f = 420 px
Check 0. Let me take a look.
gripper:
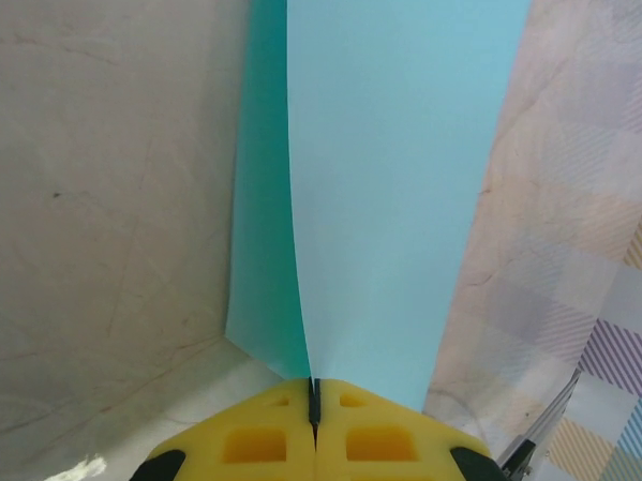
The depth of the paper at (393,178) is 117mm.
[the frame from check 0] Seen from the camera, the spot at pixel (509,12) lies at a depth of 132mm.
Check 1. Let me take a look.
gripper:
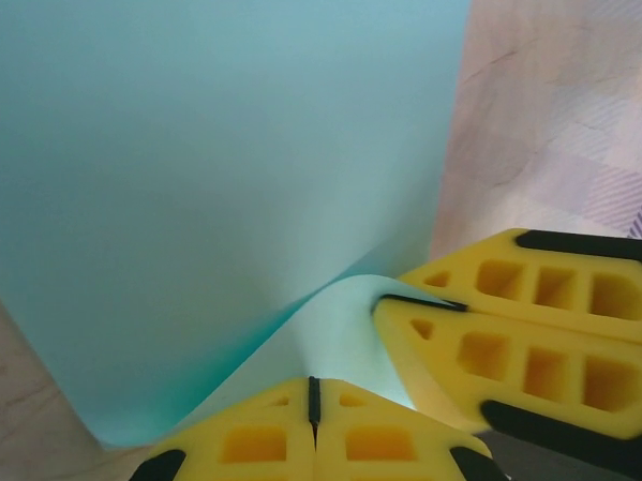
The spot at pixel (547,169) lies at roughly 182mm from the camera.
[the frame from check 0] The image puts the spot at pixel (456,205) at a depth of 151mm.
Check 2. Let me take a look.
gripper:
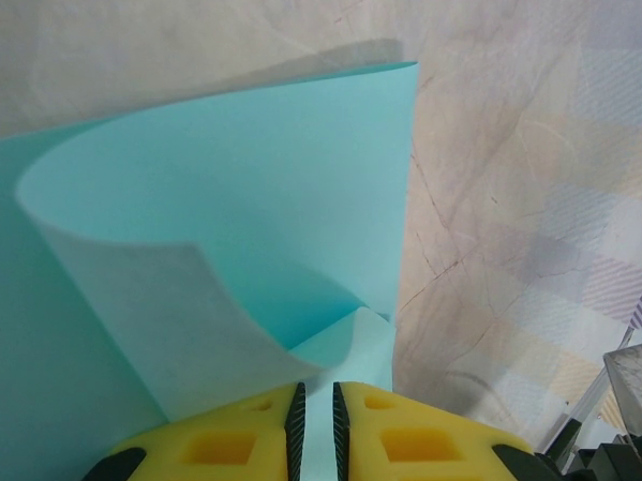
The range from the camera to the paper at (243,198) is 65mm.
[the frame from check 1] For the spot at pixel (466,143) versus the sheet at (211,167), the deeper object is the spot at pixel (466,143).
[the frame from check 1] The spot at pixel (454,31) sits 92mm from the camera.
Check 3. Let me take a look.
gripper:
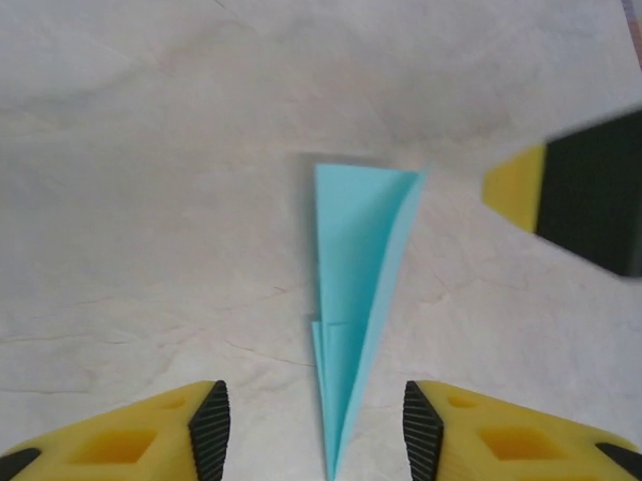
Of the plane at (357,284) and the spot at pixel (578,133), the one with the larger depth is the plane at (357,284).
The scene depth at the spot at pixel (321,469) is 242mm.
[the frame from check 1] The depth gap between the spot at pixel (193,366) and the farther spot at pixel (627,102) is 159mm.
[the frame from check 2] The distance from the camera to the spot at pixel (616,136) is 199mm.
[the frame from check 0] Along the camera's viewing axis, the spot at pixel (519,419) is 403mm out.
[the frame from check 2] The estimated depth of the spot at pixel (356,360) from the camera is 99mm.
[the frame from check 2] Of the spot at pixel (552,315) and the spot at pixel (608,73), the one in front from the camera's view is the spot at pixel (608,73).
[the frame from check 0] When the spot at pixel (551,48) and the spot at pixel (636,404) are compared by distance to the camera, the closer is the spot at pixel (551,48).
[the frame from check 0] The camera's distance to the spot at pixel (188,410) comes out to 93mm.
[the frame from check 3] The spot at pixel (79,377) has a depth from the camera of 194mm.
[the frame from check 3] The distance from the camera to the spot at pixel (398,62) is 348mm.
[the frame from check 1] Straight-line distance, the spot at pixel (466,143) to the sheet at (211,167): 81mm.
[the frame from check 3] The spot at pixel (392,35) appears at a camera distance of 352mm.
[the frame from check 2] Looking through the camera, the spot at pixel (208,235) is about 63mm away.
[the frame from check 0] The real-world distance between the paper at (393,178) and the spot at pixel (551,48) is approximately 102mm.
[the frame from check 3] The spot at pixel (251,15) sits 287mm from the camera.
